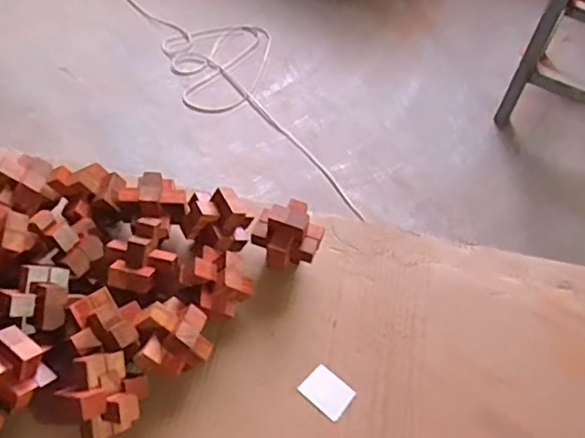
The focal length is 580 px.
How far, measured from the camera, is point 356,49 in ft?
8.085

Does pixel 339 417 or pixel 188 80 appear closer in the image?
pixel 339 417

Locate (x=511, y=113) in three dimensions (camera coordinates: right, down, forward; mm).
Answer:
(796, -382, 2119)

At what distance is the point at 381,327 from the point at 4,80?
1.899 m

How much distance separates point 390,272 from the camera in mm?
729

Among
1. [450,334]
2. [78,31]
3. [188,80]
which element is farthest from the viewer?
[78,31]

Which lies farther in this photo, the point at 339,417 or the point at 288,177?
the point at 288,177

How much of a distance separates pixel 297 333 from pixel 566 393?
31.2 centimetres

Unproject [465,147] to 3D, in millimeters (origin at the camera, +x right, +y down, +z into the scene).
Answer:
(594, -244, 1989)

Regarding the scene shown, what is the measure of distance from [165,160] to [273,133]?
1.242 ft

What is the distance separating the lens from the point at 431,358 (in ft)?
2.172

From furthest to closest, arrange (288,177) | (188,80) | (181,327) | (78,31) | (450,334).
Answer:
(78,31)
(188,80)
(288,177)
(450,334)
(181,327)

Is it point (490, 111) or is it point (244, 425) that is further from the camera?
point (490, 111)

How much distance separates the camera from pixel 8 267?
63.9 cm

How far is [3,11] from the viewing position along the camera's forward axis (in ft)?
7.394

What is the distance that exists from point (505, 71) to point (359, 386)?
1.948 meters

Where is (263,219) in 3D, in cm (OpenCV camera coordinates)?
(-3.5, 0.0, 69.3)

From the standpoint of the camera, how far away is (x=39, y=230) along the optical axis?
64.9 centimetres

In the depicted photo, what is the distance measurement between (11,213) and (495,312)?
584 millimetres

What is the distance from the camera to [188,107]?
1.988m

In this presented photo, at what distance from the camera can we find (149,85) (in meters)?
2.190

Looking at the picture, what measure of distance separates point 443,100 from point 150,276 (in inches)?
65.54

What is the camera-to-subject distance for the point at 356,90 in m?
2.137
